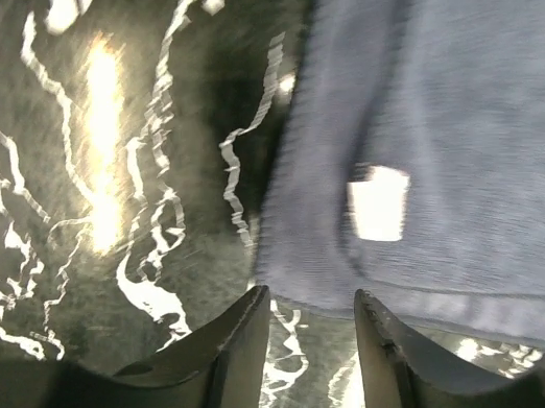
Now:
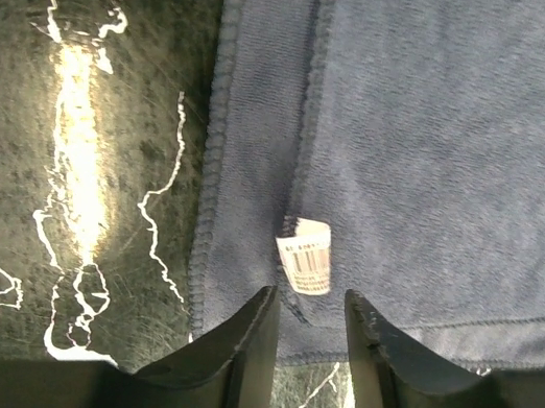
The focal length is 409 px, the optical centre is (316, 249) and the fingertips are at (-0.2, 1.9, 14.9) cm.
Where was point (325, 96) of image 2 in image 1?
[412, 48]
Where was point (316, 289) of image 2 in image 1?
[384, 237]
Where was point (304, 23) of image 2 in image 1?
out of view
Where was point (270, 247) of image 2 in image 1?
[340, 195]
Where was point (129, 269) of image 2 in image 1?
[206, 207]
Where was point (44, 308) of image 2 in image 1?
[122, 238]
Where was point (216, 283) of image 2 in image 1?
[286, 226]
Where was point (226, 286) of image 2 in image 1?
[294, 230]
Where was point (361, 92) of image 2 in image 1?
[445, 48]
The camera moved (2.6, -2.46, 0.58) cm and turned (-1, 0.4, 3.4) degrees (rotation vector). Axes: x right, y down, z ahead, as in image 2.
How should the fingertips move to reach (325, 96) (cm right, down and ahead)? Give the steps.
Same point in image 1: (412, 48)
Lens distortion: small
Without the rotation = (412, 48) rotated by (1, -0.4, -3.4) degrees = (397, 34)
Disparity in x = 397 − 325 = 72 px
Pixels from centre = 397 − 316 = 81 px
Depth = (focal length × move right − pixels from centre × move ahead) ÷ disparity = (409 × 2.6 − 81 × 0.58) ÷ 72 = (1063.4 − 46.98) ÷ 72 = 1016.42 ÷ 72 = 14.1 cm
Right of the camera = (x − centre x) × depth ÷ focal length = (325 − 316) × 14.1 ÷ 409 = 0.3 cm
Down from the camera = (y − centre y) × depth ÷ focal length = (96 − 249) × 14.1 ÷ 409 = -5.3 cm
Offset = (right, down, depth) − fingertips = (0.3, -5.3, 14.1) − (-0.2, 1.9, 14.9) = (0.5, -7.2, -0.8) cm
Between the fingers? no
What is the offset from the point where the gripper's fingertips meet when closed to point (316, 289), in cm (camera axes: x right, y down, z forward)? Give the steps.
Same point in image 1: (384, 237)
Lens distortion: small
Without the rotation = (384, 237) rotated by (1, -0.4, -3.4) degrees = (380, 226)
Disparity in x = 380 − 316 = 64 px
Pixels from centre = 380 − 316 = 64 px
Depth = (focal length × move right − pixels from centre × move ahead) ÷ disparity = (409 × 2.6 − 64 × 0.58) ÷ 64 = (1063.4 − 37.12) ÷ 64 = 1026.28 ÷ 64 = 16.0 cm
Right of the camera = (x − centre x) × depth ÷ focal length = (316 − 316) × 16.0 ÷ 409 = 0.0 cm
Down from the camera = (y − centre y) × depth ÷ focal length = (289 − 249) × 16.0 ÷ 409 = 1.6 cm
Offset = (right, down, depth) − fingertips = (0.0, 1.6, 16.0) − (-0.2, 1.9, 14.9) = (0.2, -0.3, 1.1) cm
Between the fingers? maybe
